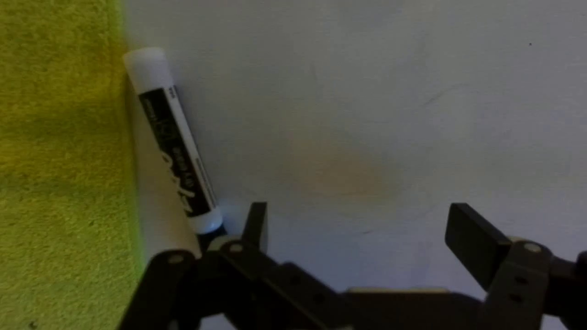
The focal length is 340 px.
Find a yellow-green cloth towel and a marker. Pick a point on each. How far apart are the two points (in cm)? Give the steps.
Yellow-green cloth towel: at (70, 264), depth ≈ 19.9 cm
Marker: at (145, 61), depth ≈ 15.7 cm
Difference in the image plane ≈ 12.4 cm
Depth difference = 19.9 - 15.7 = 4.2 cm
Total distance = sqrt(difference in the image plane^2 + depth difference^2) = sqrt(12.4^2 + 4.2^2) = 13.1 cm
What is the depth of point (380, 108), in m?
0.165
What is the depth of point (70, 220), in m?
0.191
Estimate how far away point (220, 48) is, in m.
0.162
